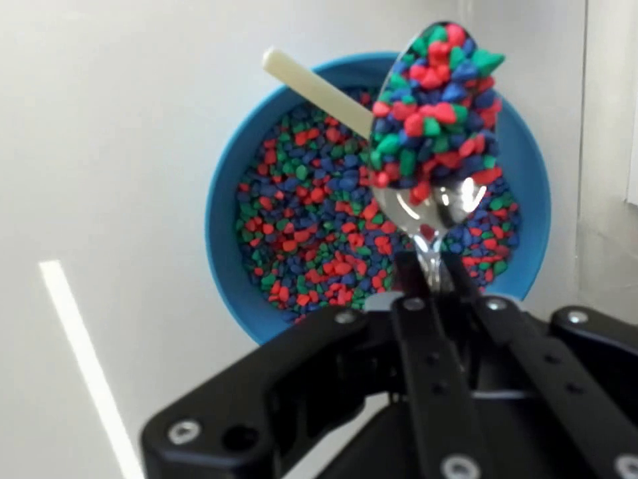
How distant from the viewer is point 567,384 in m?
0.09

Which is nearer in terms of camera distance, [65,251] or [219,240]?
[219,240]

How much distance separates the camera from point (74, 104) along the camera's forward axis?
0.28 metres

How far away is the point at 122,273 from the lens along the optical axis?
0.32 metres

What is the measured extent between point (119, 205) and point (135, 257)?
34 mm

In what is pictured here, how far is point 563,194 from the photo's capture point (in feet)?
1.02

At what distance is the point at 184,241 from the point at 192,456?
245 millimetres

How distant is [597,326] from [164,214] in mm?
255

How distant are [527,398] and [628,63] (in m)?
0.27

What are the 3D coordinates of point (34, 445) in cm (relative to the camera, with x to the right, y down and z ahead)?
(-20.9, 15.2, 36.6)

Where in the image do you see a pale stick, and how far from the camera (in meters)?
[319,94], 0.209 meters

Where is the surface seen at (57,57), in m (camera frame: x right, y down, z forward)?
(-0.143, -0.100, 0.274)

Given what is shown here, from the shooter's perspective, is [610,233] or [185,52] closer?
[185,52]

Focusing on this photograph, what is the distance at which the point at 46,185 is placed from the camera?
0.980 feet

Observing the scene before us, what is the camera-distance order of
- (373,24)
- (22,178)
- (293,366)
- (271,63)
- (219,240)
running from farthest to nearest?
(22,178), (373,24), (219,240), (271,63), (293,366)

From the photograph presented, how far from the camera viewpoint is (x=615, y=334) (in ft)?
0.36

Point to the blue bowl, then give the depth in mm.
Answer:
(219, 206), 243 mm

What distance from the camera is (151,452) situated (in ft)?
0.26

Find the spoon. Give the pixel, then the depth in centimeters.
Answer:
(429, 209), 15.4 centimeters

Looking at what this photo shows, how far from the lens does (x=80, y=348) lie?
1.111ft
